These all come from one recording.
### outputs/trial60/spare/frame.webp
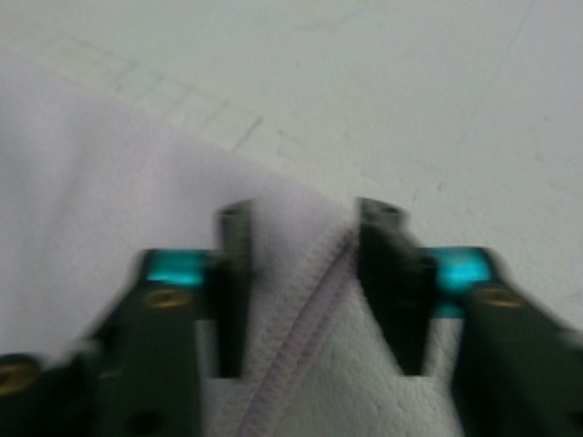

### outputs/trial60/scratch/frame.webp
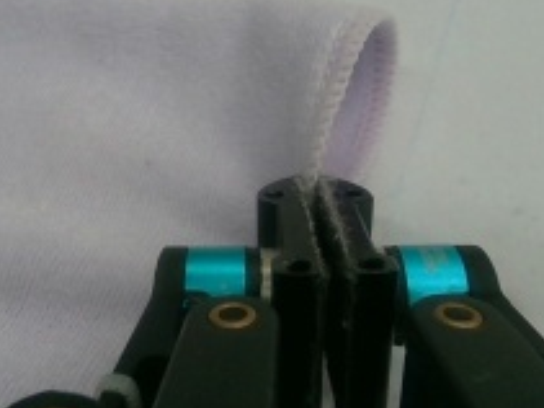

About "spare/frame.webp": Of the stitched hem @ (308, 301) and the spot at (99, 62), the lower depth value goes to the stitched hem @ (308, 301).
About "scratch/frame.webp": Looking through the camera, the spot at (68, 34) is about 154mm away.
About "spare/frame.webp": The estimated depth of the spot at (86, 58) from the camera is 197mm.
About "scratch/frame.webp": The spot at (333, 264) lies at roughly 83mm from the camera.
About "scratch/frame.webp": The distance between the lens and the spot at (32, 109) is 141mm.
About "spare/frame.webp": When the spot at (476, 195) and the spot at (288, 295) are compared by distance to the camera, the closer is the spot at (288, 295).
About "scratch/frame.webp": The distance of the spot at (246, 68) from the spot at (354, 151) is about 30mm.
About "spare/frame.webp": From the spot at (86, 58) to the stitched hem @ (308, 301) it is 182mm.
